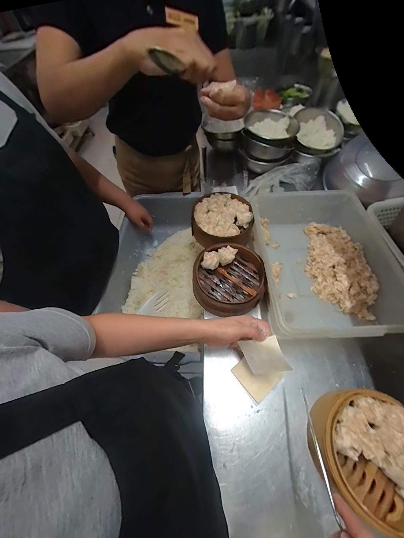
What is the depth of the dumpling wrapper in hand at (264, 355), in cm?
35.7
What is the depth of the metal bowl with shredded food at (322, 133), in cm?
69.7
